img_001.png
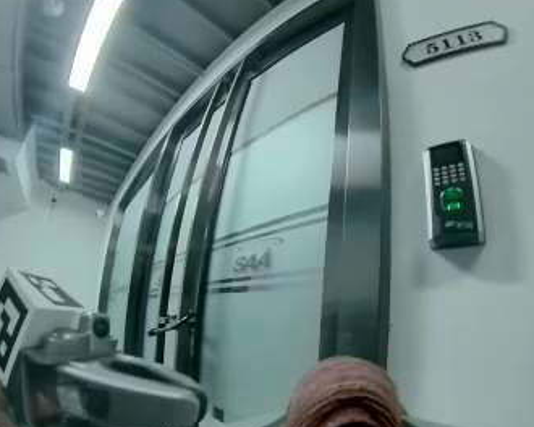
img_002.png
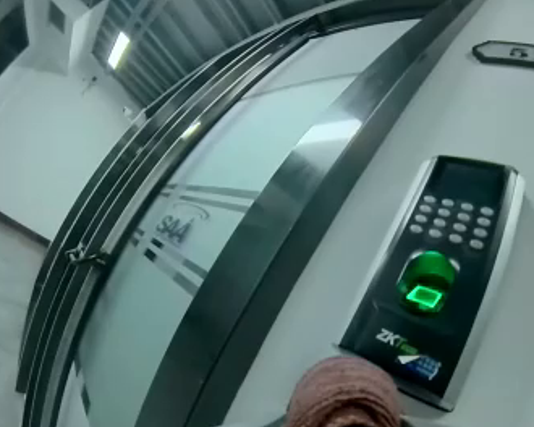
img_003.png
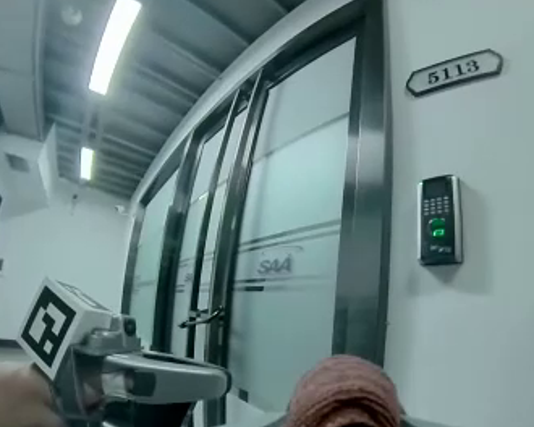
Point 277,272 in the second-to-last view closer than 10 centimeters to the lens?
No.
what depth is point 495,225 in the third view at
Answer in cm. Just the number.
33.3
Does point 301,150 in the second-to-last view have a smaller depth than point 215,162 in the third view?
Yes.
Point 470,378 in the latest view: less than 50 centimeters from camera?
Yes.
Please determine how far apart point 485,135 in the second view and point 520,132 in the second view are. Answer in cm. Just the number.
3.9
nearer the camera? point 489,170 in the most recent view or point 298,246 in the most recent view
point 489,170 in the most recent view
